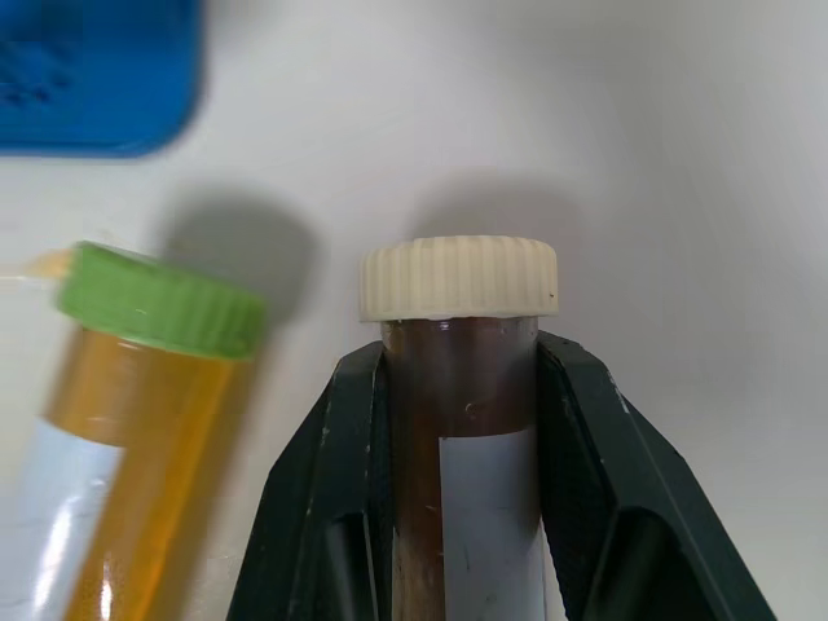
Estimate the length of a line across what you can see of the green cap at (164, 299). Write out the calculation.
Real span ≈ 1.4 cm
Opposite edges: (151, 346), (174, 267)
Apparent span = √((174 − 151)² + (346 − 267)²) = 82 px
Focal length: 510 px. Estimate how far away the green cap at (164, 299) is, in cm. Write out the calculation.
Depth = focal length × real span / apparent span = 510 × 1.4 / 82 = 8.7 cm
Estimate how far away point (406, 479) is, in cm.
8.0
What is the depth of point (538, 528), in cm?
8.2
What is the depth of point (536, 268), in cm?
7.8
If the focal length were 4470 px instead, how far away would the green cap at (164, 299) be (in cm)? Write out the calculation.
Depth = focal length × real span / apparent span = 4470 × 1.4 / 82 = 76.3 cm
